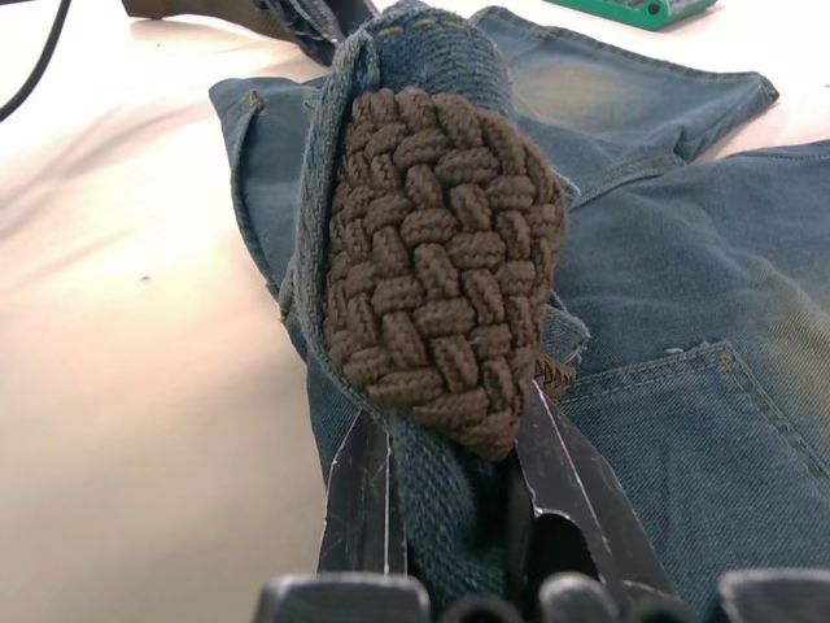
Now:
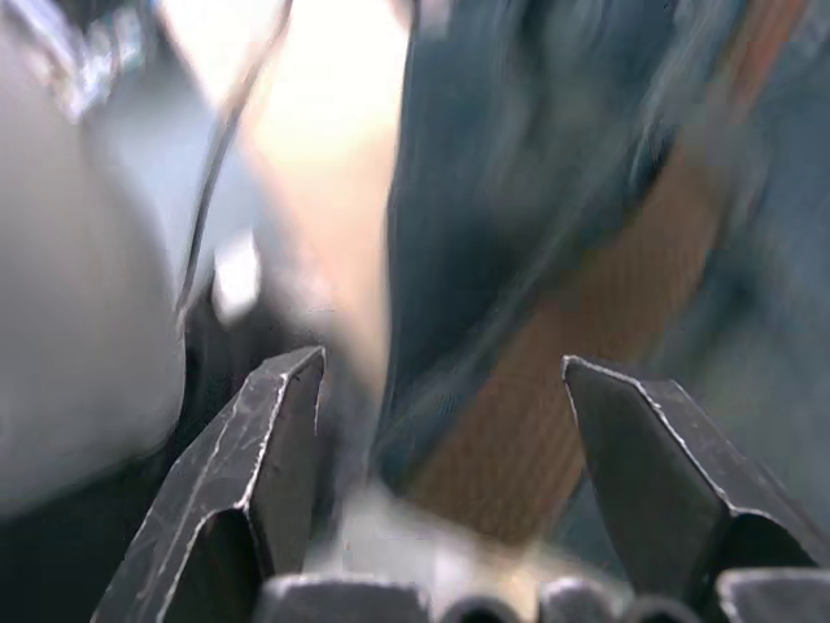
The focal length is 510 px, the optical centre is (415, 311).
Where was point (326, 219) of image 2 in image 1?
out of view
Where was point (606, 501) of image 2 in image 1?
on the gripper
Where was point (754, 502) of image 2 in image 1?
on the gripper
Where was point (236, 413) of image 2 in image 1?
on the gripper
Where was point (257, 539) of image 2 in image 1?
on the gripper
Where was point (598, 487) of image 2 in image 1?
on the gripper
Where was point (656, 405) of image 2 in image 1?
on the gripper
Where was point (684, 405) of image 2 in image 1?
on the gripper
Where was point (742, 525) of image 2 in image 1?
on the gripper
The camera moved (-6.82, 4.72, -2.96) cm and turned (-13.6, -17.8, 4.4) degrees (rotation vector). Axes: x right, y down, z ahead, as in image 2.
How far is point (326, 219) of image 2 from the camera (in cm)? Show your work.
Match in image 1: out of view, so can't triangulate
Estimated depth ≈ 24.9 cm
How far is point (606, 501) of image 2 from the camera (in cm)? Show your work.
Match in image 1: it moves with the camera, so can't triangulate
Estimated depth ≈ 8.7 cm
